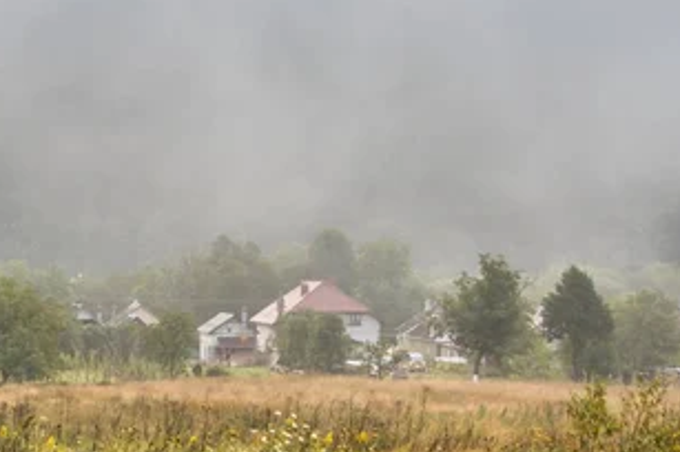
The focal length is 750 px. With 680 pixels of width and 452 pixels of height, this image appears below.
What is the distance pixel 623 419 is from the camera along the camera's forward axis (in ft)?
31.7

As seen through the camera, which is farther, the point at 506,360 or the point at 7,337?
the point at 506,360

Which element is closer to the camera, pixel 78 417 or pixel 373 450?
pixel 373 450

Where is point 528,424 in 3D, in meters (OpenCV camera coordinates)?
(3.79, 4.04, 15.28)

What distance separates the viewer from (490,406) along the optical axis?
71.7 ft

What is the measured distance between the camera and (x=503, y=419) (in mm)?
16619

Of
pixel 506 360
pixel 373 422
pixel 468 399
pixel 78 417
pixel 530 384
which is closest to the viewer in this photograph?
pixel 373 422

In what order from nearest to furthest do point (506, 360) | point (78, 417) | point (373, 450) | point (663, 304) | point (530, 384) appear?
point (373, 450), point (78, 417), point (530, 384), point (506, 360), point (663, 304)

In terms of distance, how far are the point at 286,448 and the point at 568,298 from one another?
169ft

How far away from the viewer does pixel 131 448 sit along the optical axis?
7.93 meters

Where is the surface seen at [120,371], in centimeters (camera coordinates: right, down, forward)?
(-1468, 976, 4882)

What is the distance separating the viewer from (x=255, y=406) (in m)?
17.7

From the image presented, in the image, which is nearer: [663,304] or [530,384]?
[530,384]

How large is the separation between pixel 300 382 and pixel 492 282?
2428cm

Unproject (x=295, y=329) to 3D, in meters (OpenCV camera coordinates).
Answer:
(-4.42, 10.18, 72.59)

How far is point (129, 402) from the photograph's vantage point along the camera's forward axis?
61.6 ft

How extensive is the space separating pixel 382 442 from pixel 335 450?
1541 mm

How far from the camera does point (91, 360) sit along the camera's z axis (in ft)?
186

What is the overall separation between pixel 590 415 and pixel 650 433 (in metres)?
0.71

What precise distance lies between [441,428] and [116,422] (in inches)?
215

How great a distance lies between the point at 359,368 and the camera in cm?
7294

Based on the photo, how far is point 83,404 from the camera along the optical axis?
19.1 metres

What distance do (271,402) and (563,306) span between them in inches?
1646
